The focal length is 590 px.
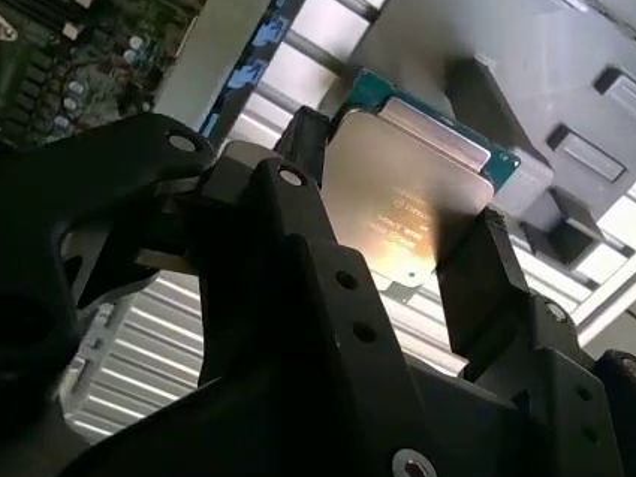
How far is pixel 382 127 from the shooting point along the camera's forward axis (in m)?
0.128

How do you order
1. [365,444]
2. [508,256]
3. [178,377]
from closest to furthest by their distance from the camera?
[365,444] < [508,256] < [178,377]

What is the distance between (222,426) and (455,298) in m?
0.083

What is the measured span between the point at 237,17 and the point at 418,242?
0.102m

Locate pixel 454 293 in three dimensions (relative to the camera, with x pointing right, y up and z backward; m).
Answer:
(0.033, -0.013, -0.141)

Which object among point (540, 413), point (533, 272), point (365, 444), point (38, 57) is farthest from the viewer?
point (533, 272)

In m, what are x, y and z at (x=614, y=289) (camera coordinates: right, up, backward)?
(0.241, -0.042, -0.463)

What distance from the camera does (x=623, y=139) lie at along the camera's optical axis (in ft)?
1.252

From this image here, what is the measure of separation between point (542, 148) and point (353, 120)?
0.987 feet

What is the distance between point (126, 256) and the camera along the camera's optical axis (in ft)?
0.331

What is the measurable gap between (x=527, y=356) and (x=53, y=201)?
7.9 cm

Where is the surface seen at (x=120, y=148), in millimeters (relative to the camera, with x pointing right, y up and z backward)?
(-32, 15, -99)

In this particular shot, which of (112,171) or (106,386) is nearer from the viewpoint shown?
(112,171)

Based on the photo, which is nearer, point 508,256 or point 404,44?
point 508,256

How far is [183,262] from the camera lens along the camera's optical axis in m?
0.105

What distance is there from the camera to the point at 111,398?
559 millimetres

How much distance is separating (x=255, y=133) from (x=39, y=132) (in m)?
0.134

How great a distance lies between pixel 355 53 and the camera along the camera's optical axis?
1.190ft

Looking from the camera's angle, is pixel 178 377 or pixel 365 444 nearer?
pixel 365 444

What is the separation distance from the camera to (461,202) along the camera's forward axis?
13.7cm

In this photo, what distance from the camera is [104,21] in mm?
343

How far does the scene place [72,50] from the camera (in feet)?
1.161

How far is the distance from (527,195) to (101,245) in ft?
0.676
